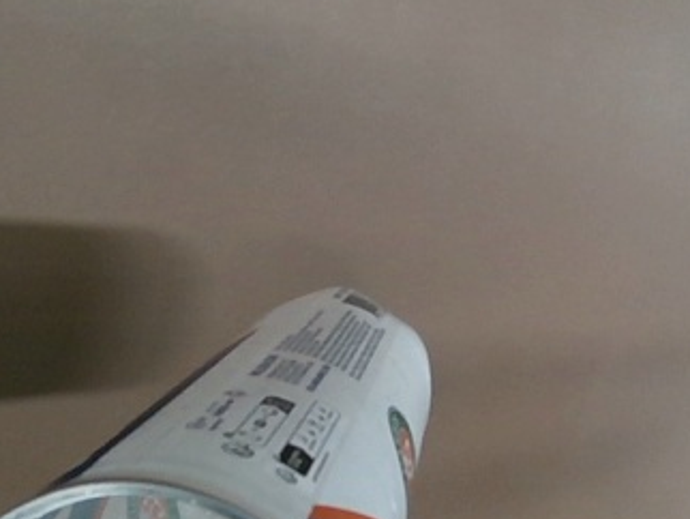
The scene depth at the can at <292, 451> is 6 inches.
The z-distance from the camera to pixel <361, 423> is 7 inches.
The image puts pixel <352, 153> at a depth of 17 inches.
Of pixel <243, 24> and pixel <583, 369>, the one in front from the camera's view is pixel <243, 24>.
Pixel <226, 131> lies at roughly 15 inches from the camera.
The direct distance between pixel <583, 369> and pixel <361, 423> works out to 19 inches.
